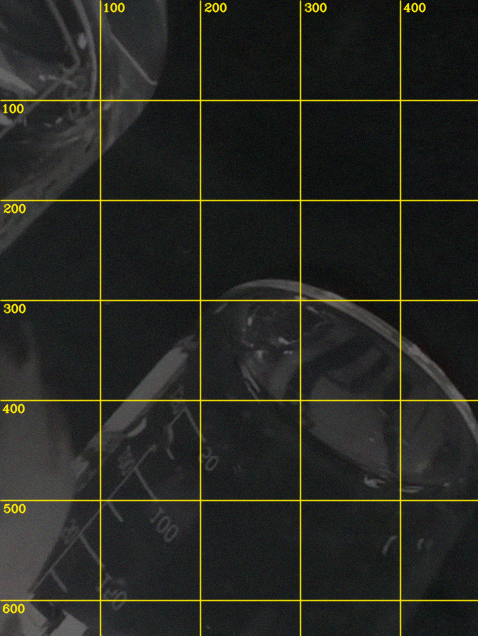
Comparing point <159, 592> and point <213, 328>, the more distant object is point <213, 328>.
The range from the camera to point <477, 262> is 17.0 centimeters.
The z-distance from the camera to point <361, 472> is 19.7 centimeters.
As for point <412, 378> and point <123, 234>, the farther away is point <123, 234>.
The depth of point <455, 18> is 13.9 centimeters.
